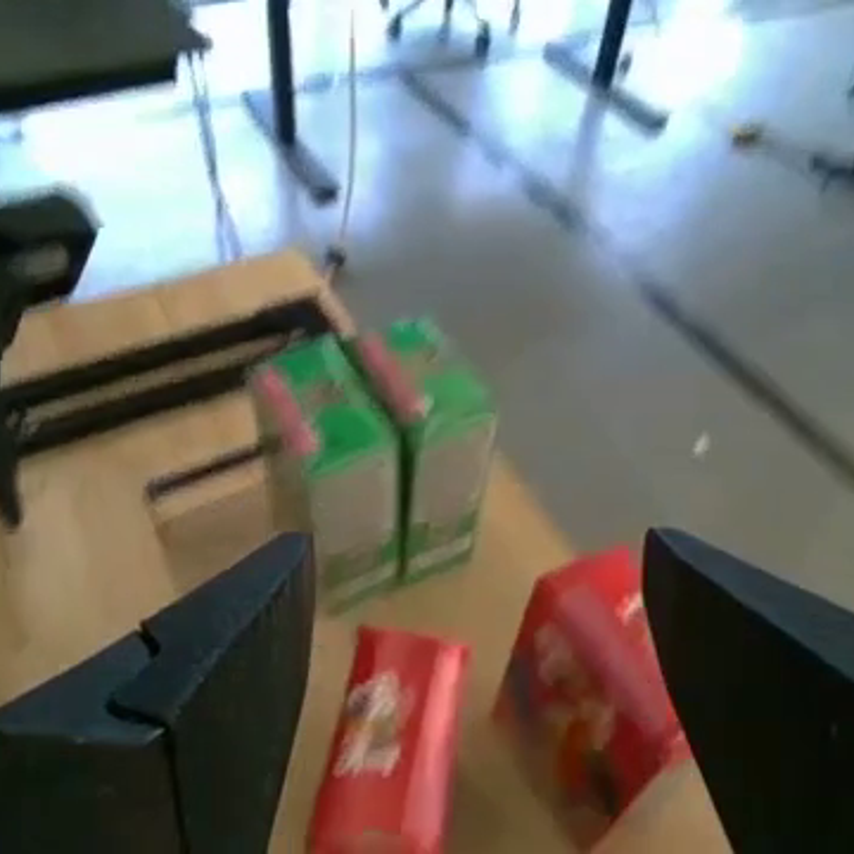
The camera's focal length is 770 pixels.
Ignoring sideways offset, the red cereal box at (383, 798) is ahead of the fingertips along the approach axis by 7.2 centimetres.
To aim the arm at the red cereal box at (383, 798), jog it 2.0 centimetres to the left and 12.0 centimetres down.
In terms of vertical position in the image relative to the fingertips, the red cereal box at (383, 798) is further down.
